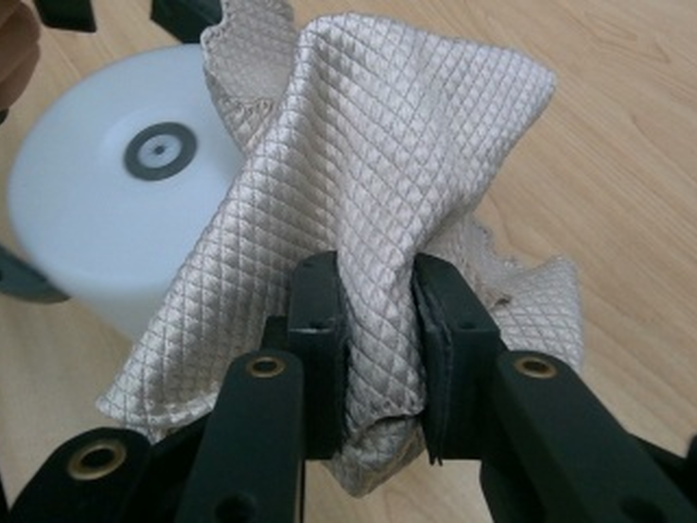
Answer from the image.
### What distance is pixel (x=332, y=234) from the camera at?
~8.8 centimeters

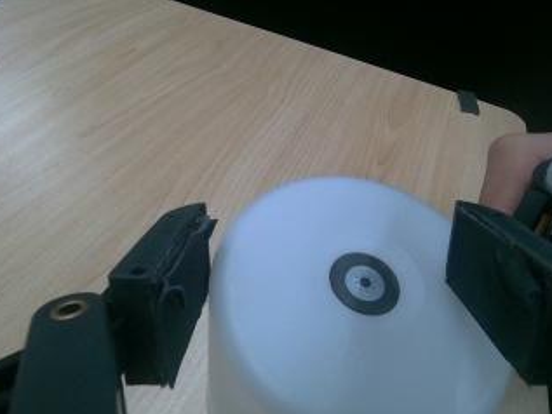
### What distance is pixel (x=359, y=280) from the camera at?
~8.6 centimeters

